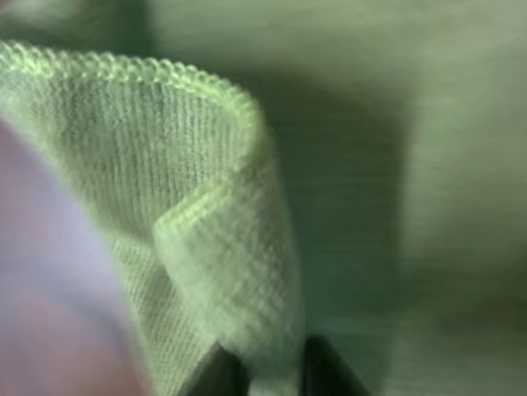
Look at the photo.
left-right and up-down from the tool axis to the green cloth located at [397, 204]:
Right: 1.4 inches, up: 1.2 inches
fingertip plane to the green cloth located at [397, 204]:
1.2 inches
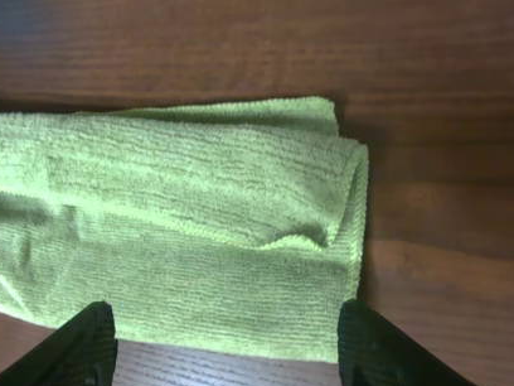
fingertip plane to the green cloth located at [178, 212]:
4.0 inches
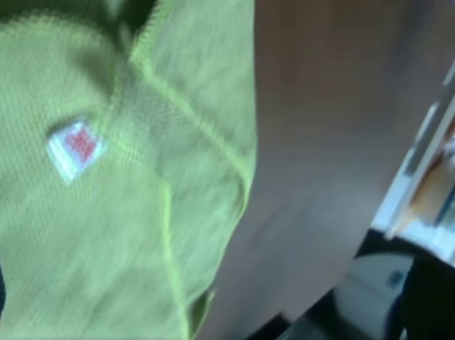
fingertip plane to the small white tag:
2.6 inches
